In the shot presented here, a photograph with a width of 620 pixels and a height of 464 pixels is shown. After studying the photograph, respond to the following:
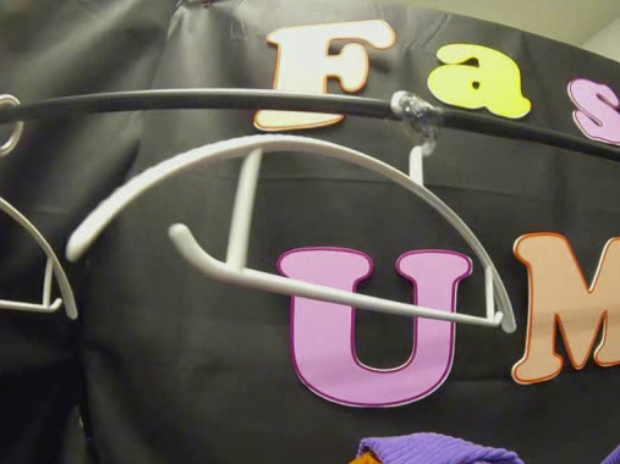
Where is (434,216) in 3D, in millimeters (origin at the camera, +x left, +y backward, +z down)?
(-204, -622, -30)

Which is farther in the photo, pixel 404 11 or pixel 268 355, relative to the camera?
pixel 404 11

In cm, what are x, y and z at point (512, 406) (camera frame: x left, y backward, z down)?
(-32.0, -51.6, 32.6)

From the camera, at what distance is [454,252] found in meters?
0.602

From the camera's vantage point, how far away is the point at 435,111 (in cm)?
27.3

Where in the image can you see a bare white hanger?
(286, 220)

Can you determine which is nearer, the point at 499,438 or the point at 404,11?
the point at 499,438

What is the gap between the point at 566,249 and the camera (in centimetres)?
56.4

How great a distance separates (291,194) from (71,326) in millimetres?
434

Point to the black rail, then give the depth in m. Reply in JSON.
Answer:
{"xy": [307, 106], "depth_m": 0.266}

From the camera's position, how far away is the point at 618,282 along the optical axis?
54.7cm

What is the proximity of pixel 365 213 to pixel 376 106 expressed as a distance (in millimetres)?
367

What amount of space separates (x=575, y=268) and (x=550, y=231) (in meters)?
0.087

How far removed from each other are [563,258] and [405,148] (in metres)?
0.352

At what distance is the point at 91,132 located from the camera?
21.04 inches

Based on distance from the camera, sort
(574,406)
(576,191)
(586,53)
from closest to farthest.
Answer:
(574,406)
(576,191)
(586,53)

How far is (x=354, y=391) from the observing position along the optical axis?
21.25 inches

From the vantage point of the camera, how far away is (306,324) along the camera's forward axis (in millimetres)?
575

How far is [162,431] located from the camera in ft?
1.638
